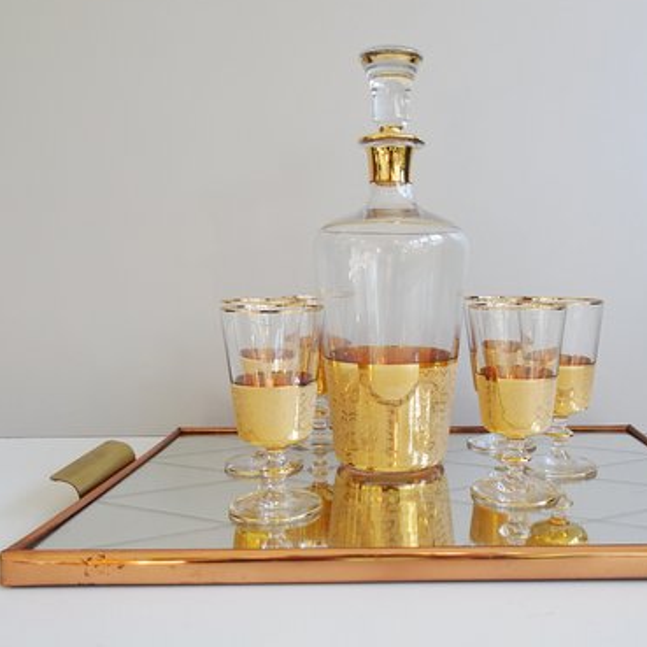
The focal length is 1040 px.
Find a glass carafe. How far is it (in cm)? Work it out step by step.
Location: (390, 298)
Edges: (390, 46), (390, 470)
Apparent span = 470 - 46 = 424 px
Actual span ~ 23.1 cm
Depth = focal length * actual span / apparent span = 1040 * 23.1 / 424 = 56.7 cm
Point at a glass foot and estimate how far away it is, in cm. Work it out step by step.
Location: (276, 507)
Edges: (228, 511), (321, 504)
Apparent span = sqrt((321 - 228)**2 + (511 - 504)**2) = 93 px
Actual span ~ 4.7 cm
Depth = focal length * actual span / apparent span = 1040 * 4.7 / 93 = 52.6 cm
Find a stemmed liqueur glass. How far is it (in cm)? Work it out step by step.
Location: (272, 397)
Edges: (270, 298), (276, 523)
Apparent span = sqrt((276 - 270)**2 + (523 - 298)**2) = 225 px
Actual span ~ 11.2 cm
Depth = focal length * actual span / apparent span = 1040 * 11.2 / 225 = 51.8 cm
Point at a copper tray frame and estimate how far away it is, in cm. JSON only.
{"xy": [400, 560], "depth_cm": 45.7}
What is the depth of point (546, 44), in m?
0.698
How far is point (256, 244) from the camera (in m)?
0.705
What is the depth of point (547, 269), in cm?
70.9
